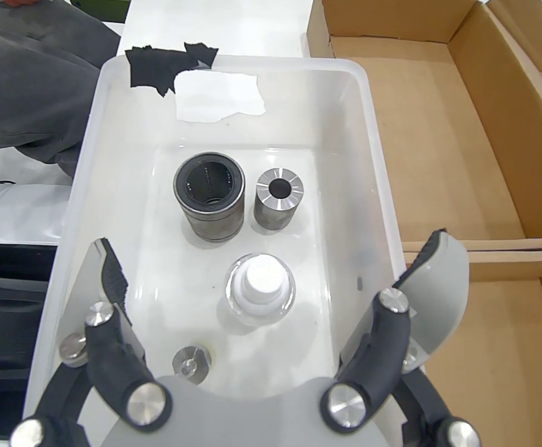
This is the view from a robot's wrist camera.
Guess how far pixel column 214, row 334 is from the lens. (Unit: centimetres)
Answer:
22.1 centimetres
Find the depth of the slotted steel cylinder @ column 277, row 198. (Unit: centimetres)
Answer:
21.1 centimetres
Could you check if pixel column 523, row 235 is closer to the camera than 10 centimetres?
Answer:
No
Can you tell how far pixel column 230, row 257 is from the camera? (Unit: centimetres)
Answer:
24.3 centimetres
